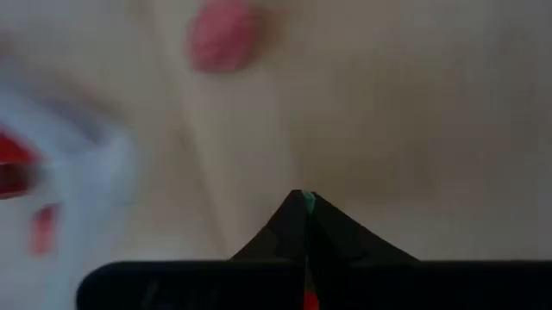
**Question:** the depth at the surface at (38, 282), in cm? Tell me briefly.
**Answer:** About 19.0 cm.

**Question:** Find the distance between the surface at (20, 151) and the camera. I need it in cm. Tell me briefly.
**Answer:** Depth: 16.5 cm.

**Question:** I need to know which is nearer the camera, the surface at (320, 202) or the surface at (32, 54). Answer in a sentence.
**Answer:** It looks like the surface at (320, 202) is nearer.

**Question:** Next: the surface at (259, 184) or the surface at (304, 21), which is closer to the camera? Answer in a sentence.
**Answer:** I'd say the surface at (304, 21).

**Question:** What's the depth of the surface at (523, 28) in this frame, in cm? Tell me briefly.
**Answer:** 9.6 cm.

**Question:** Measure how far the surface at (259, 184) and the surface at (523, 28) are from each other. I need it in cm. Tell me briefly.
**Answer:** About 11.7 cm, straight-line.

